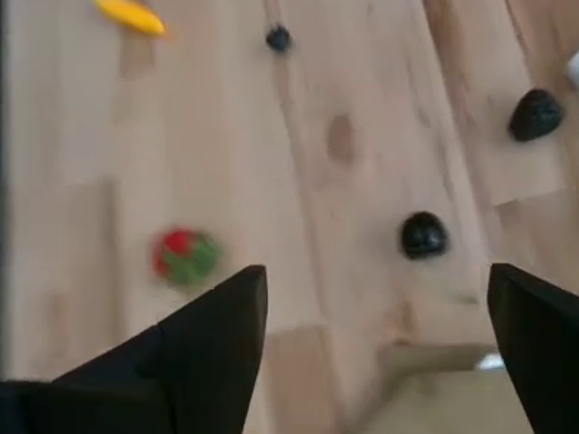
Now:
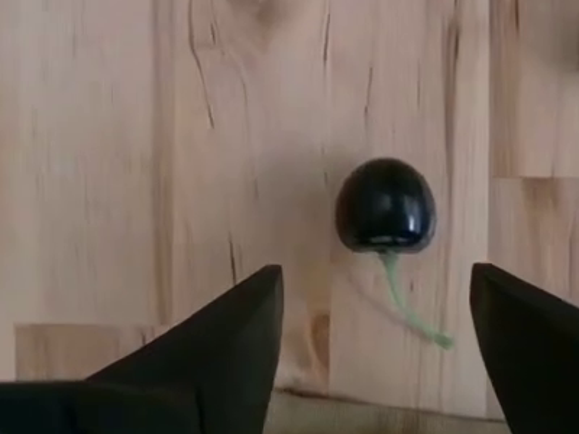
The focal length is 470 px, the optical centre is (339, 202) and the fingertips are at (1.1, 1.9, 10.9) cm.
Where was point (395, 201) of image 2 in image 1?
[424, 232]
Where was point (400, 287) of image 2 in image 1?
[442, 277]
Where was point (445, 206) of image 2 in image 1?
[456, 230]
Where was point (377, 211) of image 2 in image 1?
[415, 237]
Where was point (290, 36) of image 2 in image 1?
[361, 168]
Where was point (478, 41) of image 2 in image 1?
[454, 148]
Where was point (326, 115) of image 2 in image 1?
[386, 199]
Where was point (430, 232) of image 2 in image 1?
[448, 244]
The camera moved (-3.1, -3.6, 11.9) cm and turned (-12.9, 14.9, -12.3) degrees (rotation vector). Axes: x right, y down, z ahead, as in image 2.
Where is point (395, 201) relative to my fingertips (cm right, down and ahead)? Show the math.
Match in image 1: (424, 232)
Lens distortion: small
Corrected for the turn = (424, 232) rotated by (12.9, -14.9, 12.3) degrees = (305, 130)
Parallax in x = 305 - 395 = -90 px
Pixels from centre = 305 - 339 = -34 px
Depth = (focal length · move right - pixels from centre · move ahead) / parallax = (470 · (-3.1) - (-34) · 11.9) / (-90) = (-1457 - (-404.6)) / (-90) = -1052.4 / (-90) = 11.7 cm
Right of the camera = (x - centre x) · depth / focal length = (395 - 339) · 11.7 / 470 = 1.4 cm
Down from the camera = (y - centre y) · depth / focal length = (201 - 202) · 11.7 / 470 = 0.0 cm
From the fingertips = (right, down, depth) - fingertips = (1.4, 0.0, 11.7) - (1.1, 1.9, 10.9) = (0.3, -1.9, 0.8) cm
Is that point where the fingertips would close? maybe
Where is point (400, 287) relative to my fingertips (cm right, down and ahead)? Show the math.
Match in image 1: (442, 277)
Lens distortion: small
Corrected for the turn = (442, 277) rotated by (12.9, -14.9, 12.3) degrees = (312, 177)
Parallax in y = 177 - 287 = -110 px
Pixels from centre = 177 - 202 = -25 px
Depth = (focal length · move down - pixels from centre · move ahead) / parallax = (470 · (-3.6) - (-25) · 11.9) / (-110) = (-1692 - (-297.5)) / (-110) = -1394.5 / (-110) = 12.7 cm
Right of the camera = (x - centre x) · depth / focal length = (400 - 339) · 12.7 / 470 = 1.6 cm
Down from the camera = (y - centre y) · depth / focal length = (287 - 202) · 12.7 / 470 = 2.3 cm
From the fingertips = (right, down, depth) - fingertips = (1.6, 2.3, 12.7) - (1.1, 1.9, 10.9) = (0.5, 0.4, 1.8) cm
Is that point where the fingertips would close? maybe
